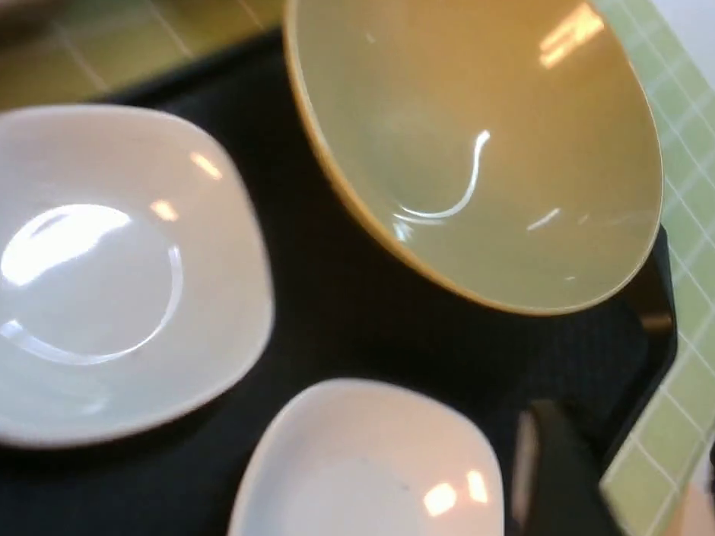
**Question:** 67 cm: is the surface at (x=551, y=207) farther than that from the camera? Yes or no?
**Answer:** No.

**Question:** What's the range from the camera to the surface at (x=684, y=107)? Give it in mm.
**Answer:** 546

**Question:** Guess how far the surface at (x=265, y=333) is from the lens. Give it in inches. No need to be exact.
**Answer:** 11

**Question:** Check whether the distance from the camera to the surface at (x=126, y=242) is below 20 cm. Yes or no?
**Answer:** No.

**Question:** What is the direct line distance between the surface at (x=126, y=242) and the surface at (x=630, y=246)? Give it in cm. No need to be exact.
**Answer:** 24

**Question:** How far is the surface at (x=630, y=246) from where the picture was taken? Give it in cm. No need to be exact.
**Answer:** 35

